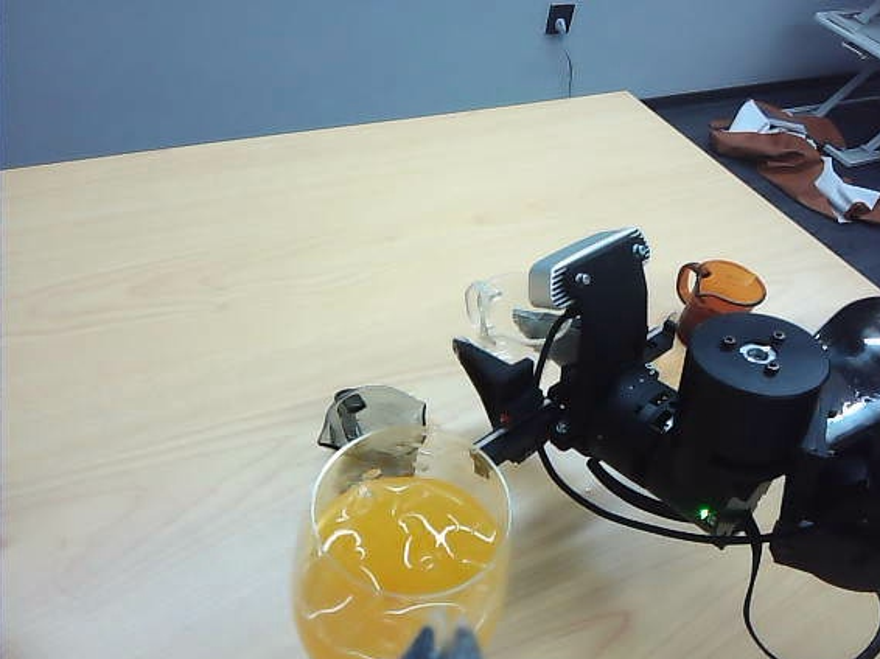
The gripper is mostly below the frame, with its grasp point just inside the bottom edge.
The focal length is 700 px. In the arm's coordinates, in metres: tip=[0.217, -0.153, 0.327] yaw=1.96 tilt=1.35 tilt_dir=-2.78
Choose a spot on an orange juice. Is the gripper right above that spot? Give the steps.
Orange juice: at (408, 558)
Spot straight below the gripper: below the image
Gap right in the image ≈ -0.012 m
Gap up in the image ≈ 0.096 m
Image right, in the arm's axes = (cos(yaw), sin(yaw)) = (cos(1.96), sin(1.96)) = (-0.379, 0.925)
Image up, in the arm's axes = (-sin(yaw), cos(yaw)) = (-0.925, -0.379)
Move = gap right × image right + gap up × image up = -0.012 × (-0.379, 0.925) + 0.096 × (-0.925, -0.379) = (-0.084, -0.047) m
New position = tip + move = (0.217, -0.153) + (-0.084, -0.047) = (0.133, -0.200) m
Distance to move = √((-0.084)² + (-0.047)²) = 0.096 m
Lined up (within 0.02 m)? 0.096 ≥ 0.02, so no
